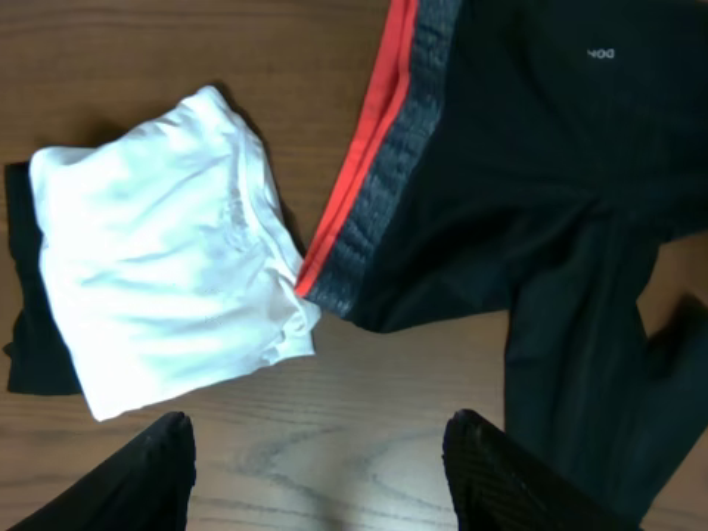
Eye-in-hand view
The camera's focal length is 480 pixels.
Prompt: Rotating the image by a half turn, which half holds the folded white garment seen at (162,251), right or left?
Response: right

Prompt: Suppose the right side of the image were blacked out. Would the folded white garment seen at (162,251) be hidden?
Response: no

